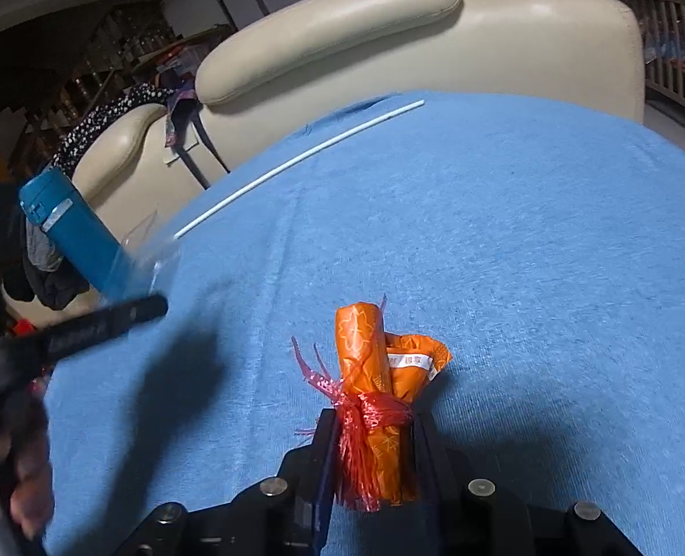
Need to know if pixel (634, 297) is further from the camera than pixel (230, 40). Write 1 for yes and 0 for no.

0

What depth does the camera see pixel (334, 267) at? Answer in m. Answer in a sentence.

Relative to the camera, pixel (334, 267) sits at a depth of 0.290 metres.

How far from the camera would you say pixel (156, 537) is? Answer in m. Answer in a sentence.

The camera sees pixel (156, 537) at a depth of 0.051 metres.

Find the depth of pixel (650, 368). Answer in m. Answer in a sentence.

The picture puts pixel (650, 368) at a depth of 0.128 metres.

